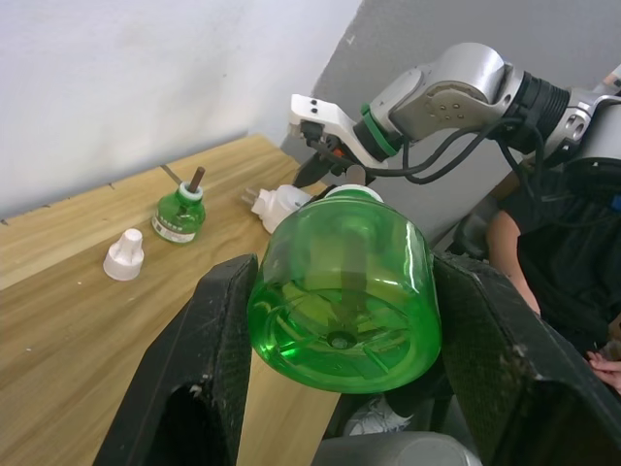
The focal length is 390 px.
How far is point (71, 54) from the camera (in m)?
0.253
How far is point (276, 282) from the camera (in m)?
0.081
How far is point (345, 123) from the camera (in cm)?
35.4
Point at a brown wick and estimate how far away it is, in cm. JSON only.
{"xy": [195, 184], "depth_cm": 32.5}
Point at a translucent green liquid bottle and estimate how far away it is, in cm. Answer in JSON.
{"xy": [343, 319], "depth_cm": 8.2}
